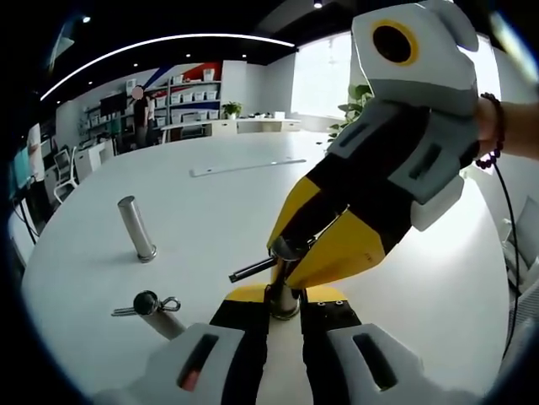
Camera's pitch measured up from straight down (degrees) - 61 deg
